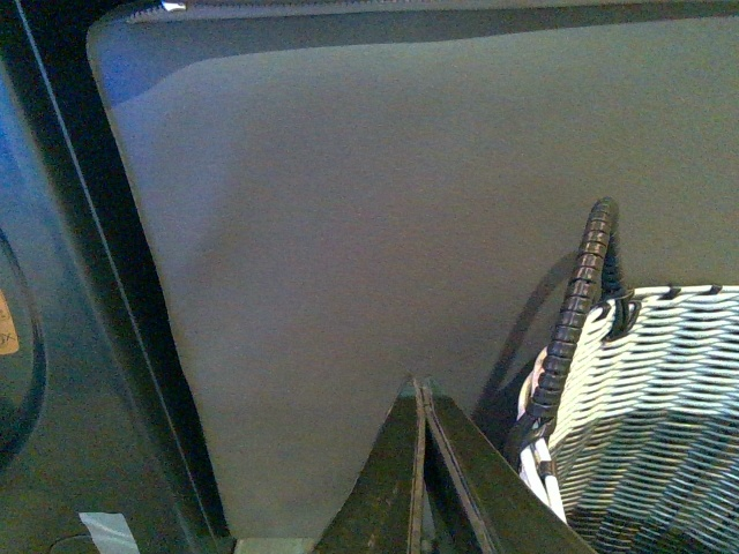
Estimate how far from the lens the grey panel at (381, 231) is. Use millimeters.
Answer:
288 millimeters
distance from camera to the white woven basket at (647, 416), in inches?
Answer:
14.3 inches
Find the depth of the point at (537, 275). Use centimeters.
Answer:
30.4 centimeters
